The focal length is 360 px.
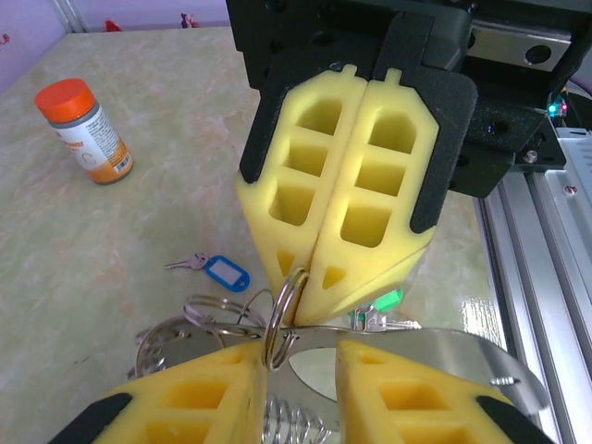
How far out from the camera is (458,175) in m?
0.136

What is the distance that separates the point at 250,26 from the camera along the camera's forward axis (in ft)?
0.370

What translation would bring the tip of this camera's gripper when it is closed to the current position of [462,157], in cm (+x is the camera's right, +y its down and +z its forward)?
(5.9, -5.3, 3.5)

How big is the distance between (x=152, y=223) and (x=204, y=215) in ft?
0.188

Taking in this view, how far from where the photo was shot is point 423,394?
0.232ft

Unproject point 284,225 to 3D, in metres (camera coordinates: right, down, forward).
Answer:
(-0.003, 0.001, 0.089)

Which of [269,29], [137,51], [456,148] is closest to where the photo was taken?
[456,148]

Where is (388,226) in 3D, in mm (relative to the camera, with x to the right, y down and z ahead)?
(22, 1, 85)

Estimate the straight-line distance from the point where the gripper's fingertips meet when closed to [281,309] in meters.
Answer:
0.015

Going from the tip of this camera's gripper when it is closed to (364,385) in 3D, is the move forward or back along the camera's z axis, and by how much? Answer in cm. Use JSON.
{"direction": "back", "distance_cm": 2.7}

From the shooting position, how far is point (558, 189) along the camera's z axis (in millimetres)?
356

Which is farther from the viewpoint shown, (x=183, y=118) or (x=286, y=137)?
(x=183, y=118)

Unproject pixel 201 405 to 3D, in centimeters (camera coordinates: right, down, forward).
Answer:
(-1.9, 3.7, 7.3)

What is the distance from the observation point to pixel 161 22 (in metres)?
0.738

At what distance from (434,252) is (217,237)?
0.680 feet

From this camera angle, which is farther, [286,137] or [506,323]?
[506,323]

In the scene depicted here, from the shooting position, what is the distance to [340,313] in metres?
0.090

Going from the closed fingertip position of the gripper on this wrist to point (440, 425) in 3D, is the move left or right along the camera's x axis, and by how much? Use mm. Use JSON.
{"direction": "right", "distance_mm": 22}

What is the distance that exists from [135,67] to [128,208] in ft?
1.074

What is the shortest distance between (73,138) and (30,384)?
0.235m

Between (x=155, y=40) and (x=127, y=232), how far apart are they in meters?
0.453

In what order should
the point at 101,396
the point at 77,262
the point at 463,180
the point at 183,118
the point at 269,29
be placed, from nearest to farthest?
1. the point at 269,29
2. the point at 463,180
3. the point at 101,396
4. the point at 77,262
5. the point at 183,118

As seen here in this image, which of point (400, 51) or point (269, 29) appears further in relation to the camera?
point (269, 29)

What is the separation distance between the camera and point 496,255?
330mm

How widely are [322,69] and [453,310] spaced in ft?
0.850

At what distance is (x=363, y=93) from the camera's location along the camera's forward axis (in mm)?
90

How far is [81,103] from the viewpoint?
1.182ft
